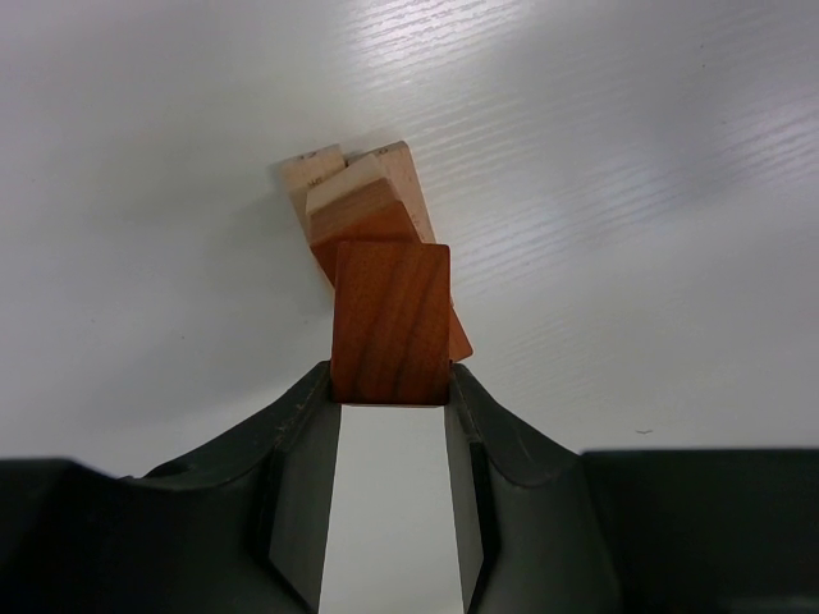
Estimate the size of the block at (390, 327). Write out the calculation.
Real size ≈ 4.1 cm
Edges: (389, 404), (392, 243)
Apparent size = √((392 − 389)² + (404 − 243)²) = 161 px
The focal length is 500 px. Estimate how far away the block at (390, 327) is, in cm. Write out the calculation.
Depth = focal length × real size / apparent size = 500 × 4.1 / 161 = 12.7 cm
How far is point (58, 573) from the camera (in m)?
0.036
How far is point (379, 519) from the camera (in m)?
0.305
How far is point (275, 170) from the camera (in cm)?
20.1
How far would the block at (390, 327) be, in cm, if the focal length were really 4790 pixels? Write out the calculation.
Depth = focal length × real size / apparent size = 4790 × 4.1 / 161 = 122.0 cm
